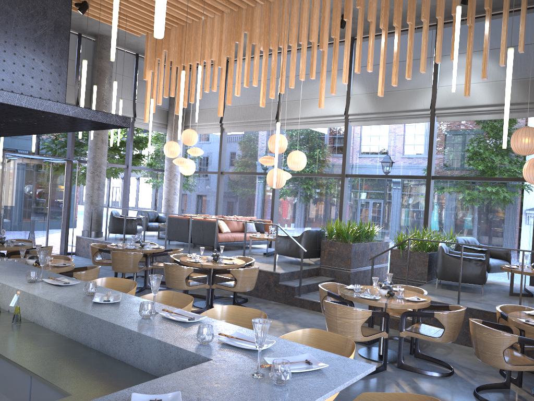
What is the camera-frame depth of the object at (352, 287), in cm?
597.6
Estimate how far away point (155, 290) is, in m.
2.748
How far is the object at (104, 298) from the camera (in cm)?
305.8
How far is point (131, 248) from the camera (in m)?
8.626
